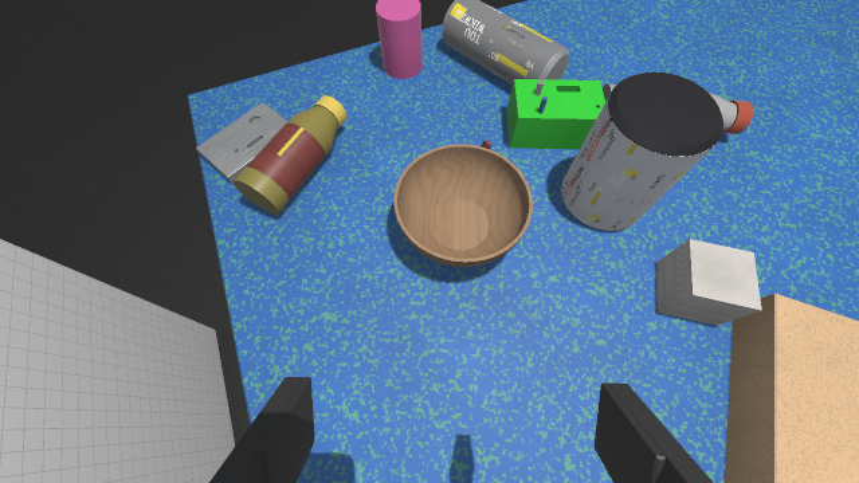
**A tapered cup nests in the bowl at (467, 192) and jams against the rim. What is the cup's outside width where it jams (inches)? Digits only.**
4

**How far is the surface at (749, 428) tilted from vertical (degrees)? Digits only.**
0

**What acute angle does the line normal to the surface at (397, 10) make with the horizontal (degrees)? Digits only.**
90

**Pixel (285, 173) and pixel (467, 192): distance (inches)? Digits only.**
6

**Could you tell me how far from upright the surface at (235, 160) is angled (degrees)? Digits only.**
89

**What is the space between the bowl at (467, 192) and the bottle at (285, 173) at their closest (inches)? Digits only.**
3

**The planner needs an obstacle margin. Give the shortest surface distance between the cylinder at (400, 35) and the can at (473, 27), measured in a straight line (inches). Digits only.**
1

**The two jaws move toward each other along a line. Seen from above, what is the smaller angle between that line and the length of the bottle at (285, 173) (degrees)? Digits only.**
63

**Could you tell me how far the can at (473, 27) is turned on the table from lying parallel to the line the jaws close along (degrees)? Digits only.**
42

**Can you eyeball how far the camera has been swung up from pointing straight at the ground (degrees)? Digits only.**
26

